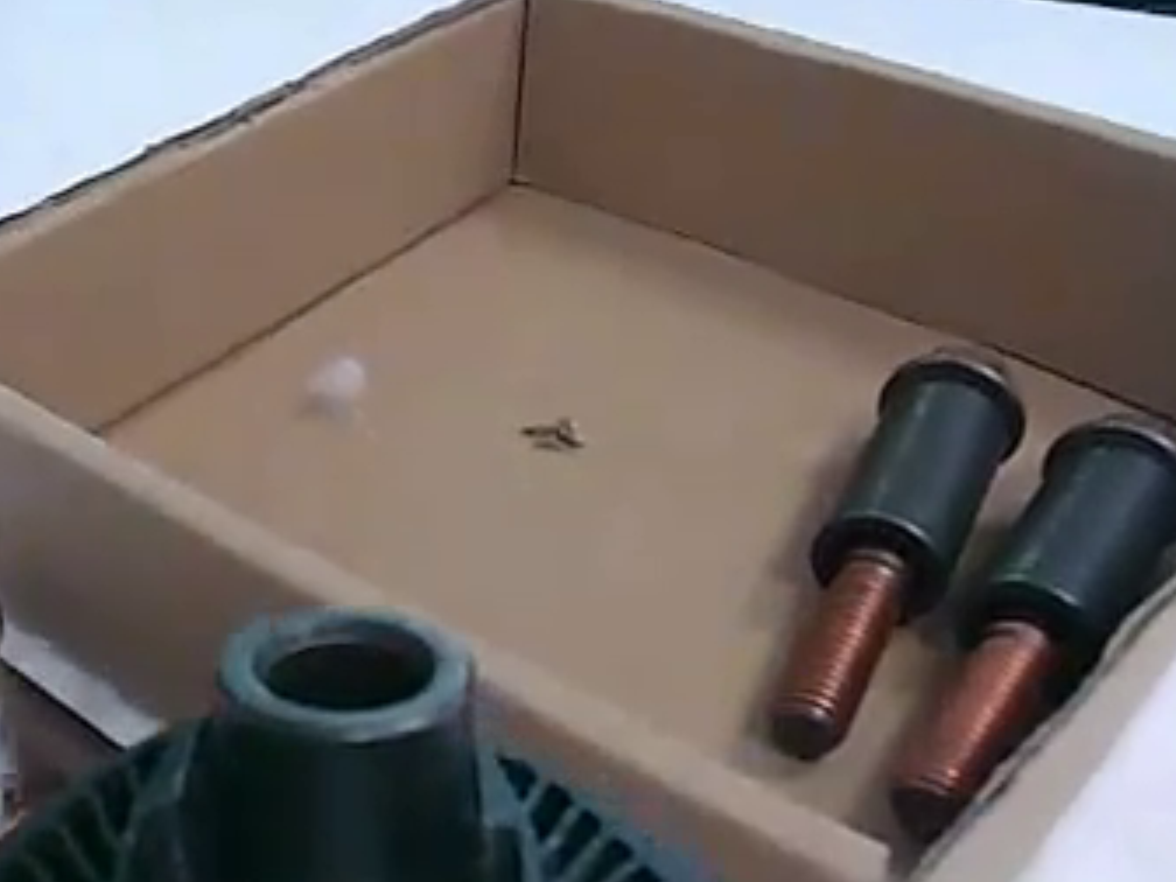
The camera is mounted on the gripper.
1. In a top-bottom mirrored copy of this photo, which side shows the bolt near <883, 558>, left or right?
right
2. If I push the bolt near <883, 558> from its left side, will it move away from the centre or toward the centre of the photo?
away from the centre
